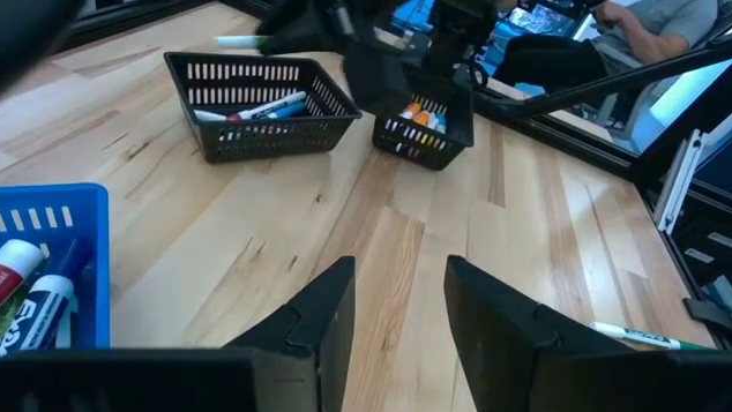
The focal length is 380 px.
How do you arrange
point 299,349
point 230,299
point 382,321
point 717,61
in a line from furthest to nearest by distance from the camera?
1. point 717,61
2. point 382,321
3. point 230,299
4. point 299,349

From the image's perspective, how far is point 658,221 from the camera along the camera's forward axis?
19.99 inches

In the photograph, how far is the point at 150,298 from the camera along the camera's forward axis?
233 millimetres

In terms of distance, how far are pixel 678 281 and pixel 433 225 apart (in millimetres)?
313

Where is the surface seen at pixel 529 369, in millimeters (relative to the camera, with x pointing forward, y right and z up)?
(62, 27, -27)

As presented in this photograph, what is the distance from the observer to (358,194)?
0.362 m

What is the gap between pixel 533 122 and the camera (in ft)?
1.918

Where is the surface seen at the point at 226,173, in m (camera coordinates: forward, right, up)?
(0.329, -0.122, 0.028)

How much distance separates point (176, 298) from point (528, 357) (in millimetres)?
232

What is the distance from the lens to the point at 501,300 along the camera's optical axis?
0.076m

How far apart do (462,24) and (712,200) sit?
0.479m

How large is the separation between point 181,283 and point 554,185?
1.506 ft

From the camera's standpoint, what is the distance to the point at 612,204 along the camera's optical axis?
513 millimetres

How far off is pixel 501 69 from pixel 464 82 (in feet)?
4.928

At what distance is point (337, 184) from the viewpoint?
0.365m

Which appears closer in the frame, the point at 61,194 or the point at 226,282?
the point at 61,194

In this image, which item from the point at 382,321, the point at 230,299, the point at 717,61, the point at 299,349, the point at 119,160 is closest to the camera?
the point at 299,349

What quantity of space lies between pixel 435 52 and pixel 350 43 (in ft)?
1.050

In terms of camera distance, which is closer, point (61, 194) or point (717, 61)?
point (61, 194)

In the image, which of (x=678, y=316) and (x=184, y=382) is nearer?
(x=184, y=382)

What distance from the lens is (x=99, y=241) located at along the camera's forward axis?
0.188 meters

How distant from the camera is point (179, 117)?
0.362 meters

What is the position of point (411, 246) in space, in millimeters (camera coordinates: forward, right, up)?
(335, 41, -36)
